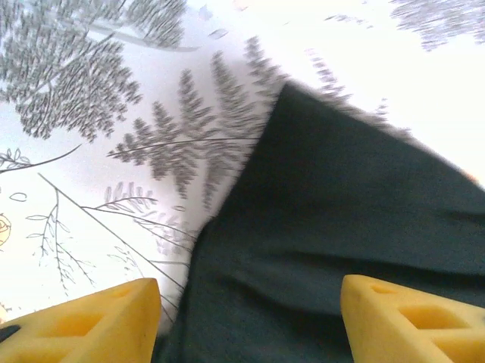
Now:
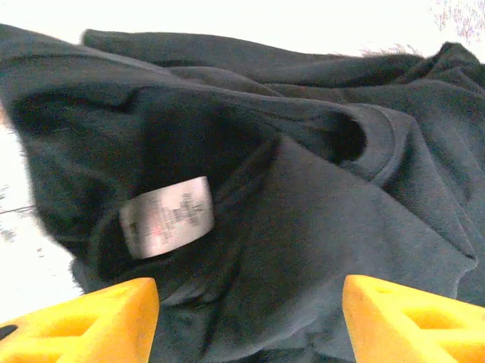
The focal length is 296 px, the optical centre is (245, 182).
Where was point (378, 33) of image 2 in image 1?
out of view
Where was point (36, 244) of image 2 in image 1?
out of view
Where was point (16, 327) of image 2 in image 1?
on the gripper
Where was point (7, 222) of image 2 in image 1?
out of view
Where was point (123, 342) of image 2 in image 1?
on the gripper
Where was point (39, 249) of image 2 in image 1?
out of view
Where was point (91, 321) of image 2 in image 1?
on the gripper
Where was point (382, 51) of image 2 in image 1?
out of view
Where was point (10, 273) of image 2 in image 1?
out of view
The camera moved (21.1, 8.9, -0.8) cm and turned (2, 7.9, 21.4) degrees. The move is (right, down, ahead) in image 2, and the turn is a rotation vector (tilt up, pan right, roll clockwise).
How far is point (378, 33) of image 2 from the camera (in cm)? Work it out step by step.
Same point in image 1: out of view, so can't triangulate
Depth ≈ 24.6 cm
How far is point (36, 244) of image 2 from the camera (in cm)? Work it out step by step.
Same point in image 1: out of view, so can't triangulate
Depth ≈ 16.6 cm
